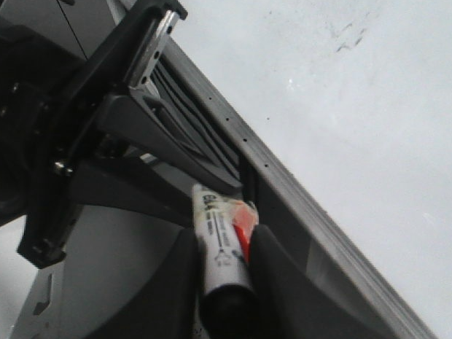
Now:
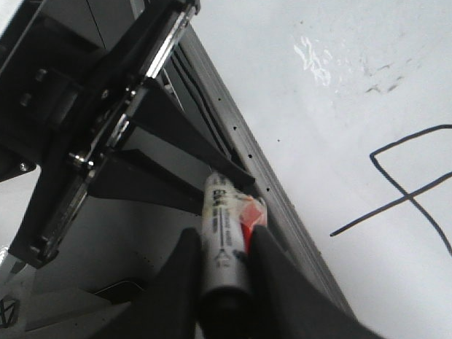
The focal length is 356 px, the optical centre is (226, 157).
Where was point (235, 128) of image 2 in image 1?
[227, 119]
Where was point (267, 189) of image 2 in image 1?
[266, 166]
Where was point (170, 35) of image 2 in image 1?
moved
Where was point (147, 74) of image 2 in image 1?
moved
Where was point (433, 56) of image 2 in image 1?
[387, 4]
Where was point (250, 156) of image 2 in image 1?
[245, 140]
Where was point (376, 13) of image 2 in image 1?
out of view
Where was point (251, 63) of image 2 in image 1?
[233, 59]
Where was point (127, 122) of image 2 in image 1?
moved
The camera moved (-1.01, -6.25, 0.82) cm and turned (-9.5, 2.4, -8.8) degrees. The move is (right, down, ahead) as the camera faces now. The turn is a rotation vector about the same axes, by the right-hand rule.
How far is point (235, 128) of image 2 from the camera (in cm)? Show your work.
Same point in image 1: (227, 119)
Lens distortion: small
Corrected for the turn = (227, 119) rotated by (9.5, -2.4, 8.8) degrees = (223, 57)
Shift in y = 57 - 128 = -71 px
Pixels from centre = 57 - 157 = -100 px
Depth = (focal length * move down - pixels from centre * move ahead) / shift = (356 * (-6.25) - (-100) * 0.82) / (-71) = (-2225 - (-82)) / (-71) = -2143 / (-71) = 30.2 cm
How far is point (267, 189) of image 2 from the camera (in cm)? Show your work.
Same point in image 1: (266, 166)
Lens distortion: small
Corrected for the turn = (266, 166) rotated by (9.5, -2.4, 8.8) degrees = (254, 112)
Shift in y = 112 - 189 = -77 px
Pixels from centre = 112 - 157 = -45 px
Depth = (focal length * move down - pixels from centre * move ahead) / shift = (356 * (-6.25) - (-45) * 0.82) / (-77) = (-2225 - (-36.9)) / (-77) = -2188.1 / (-77) = 28.4 cm
